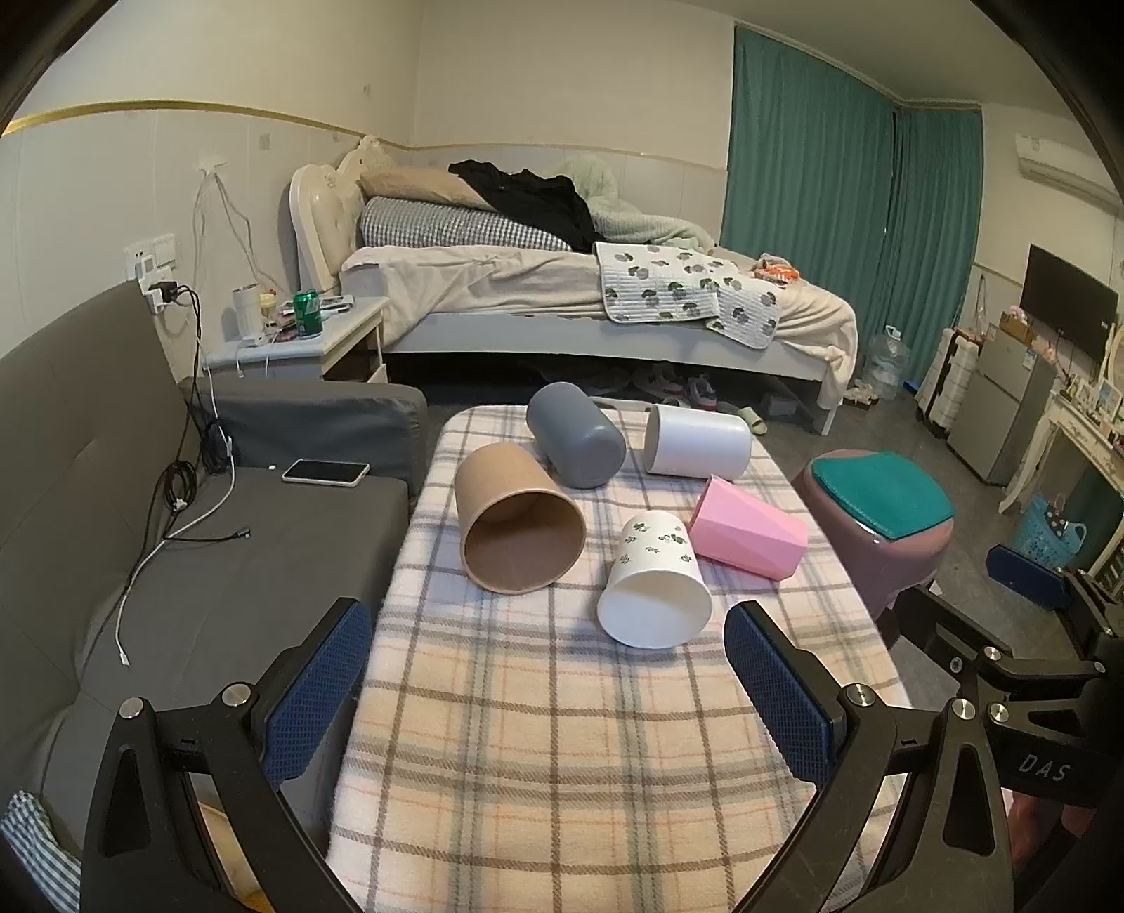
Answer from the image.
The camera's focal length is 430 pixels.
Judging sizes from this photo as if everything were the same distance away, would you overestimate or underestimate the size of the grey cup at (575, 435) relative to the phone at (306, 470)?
Overestimate
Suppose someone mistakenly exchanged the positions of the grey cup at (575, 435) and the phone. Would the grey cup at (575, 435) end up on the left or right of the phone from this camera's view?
Left
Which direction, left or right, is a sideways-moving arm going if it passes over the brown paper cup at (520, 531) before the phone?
Left
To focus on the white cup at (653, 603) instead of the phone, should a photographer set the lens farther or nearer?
Nearer
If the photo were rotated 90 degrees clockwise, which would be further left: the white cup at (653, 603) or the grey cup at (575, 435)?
The white cup
